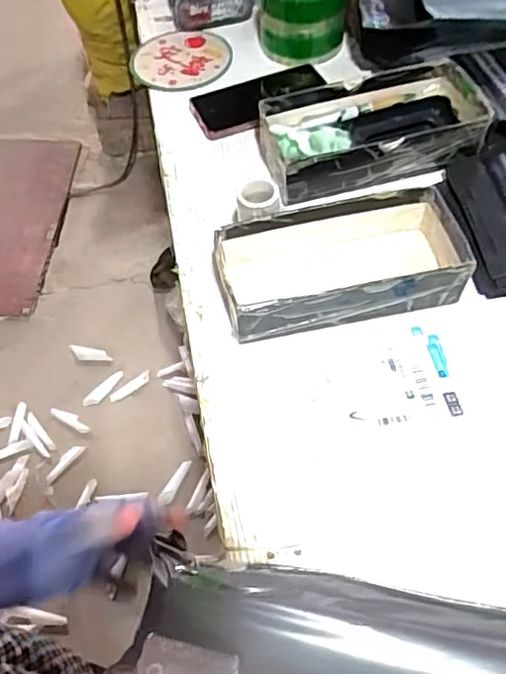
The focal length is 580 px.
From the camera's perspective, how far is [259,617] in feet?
1.137

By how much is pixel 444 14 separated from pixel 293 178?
0.296m

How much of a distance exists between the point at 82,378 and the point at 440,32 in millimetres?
1095

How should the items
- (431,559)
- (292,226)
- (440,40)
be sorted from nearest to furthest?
(431,559)
(292,226)
(440,40)

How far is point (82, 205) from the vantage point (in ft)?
6.058

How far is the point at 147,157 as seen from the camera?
1.906m

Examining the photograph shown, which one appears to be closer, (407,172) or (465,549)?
(465,549)

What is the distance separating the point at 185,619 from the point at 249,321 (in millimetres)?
252

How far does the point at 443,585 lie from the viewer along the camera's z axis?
417mm

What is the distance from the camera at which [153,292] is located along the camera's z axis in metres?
1.576

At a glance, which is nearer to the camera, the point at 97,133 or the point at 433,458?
the point at 433,458

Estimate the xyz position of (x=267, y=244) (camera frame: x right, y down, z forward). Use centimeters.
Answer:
(1.4, -9.1, 58.6)

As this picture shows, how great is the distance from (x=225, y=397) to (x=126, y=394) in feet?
3.261

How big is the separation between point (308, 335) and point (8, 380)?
116.1cm

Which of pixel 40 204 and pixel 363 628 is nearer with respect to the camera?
pixel 363 628

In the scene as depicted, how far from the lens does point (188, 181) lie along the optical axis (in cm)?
68.4

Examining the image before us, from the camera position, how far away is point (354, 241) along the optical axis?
0.600 meters

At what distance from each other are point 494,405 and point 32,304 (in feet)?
4.534

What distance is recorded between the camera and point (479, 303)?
0.560m

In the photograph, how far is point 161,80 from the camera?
2.540 feet

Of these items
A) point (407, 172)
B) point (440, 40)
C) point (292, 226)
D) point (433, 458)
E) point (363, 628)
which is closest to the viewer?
point (363, 628)

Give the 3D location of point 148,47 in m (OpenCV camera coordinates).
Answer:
(-0.145, -0.394, 0.811)

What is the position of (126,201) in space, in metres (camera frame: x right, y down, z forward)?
(-0.399, -0.422, 1.822)
